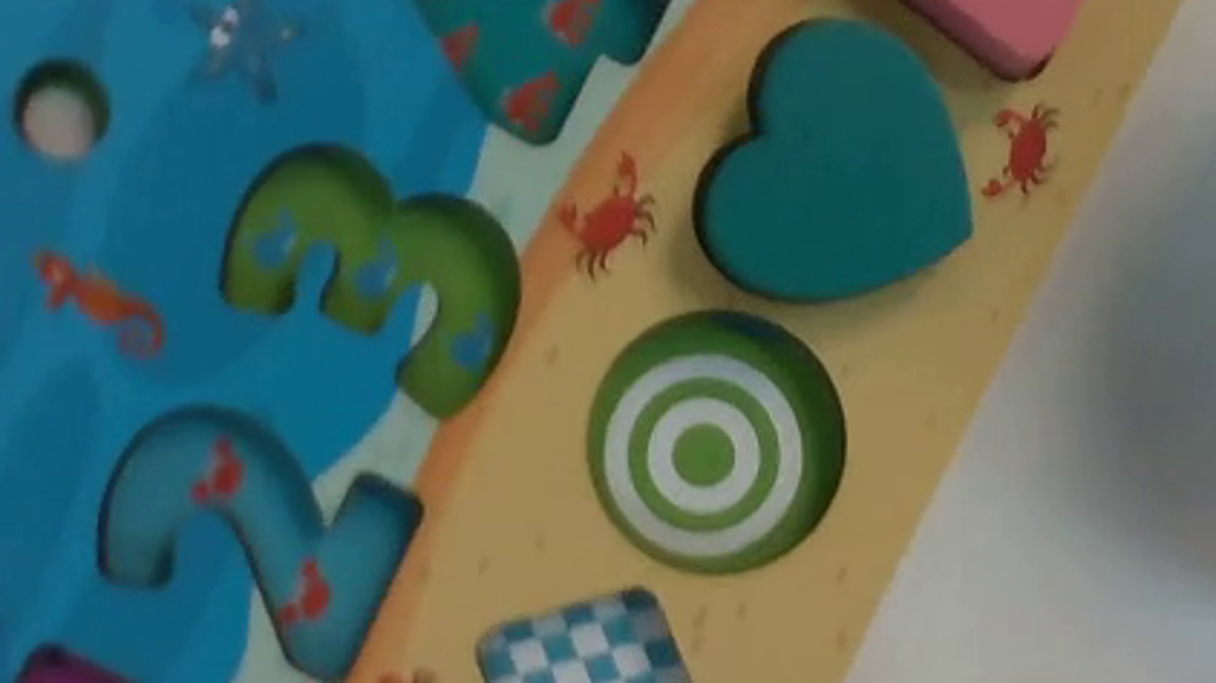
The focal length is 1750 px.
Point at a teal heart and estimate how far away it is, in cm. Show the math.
Pixel: (842, 200)
Edges: (778, 38), (863, 292)
Size in pixels = sqrt((863 - 778)^2 + (292 - 38)^2) = 268 px
Actual size: about 3.5 cm
Depth = focal length * actual size / size in pixels = 1750 * 3.5 / 268 = 22.9 cm
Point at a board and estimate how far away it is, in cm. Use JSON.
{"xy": [335, 459], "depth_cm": 23.4}
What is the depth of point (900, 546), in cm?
23.6
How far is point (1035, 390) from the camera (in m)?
0.234
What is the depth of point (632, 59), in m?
0.232
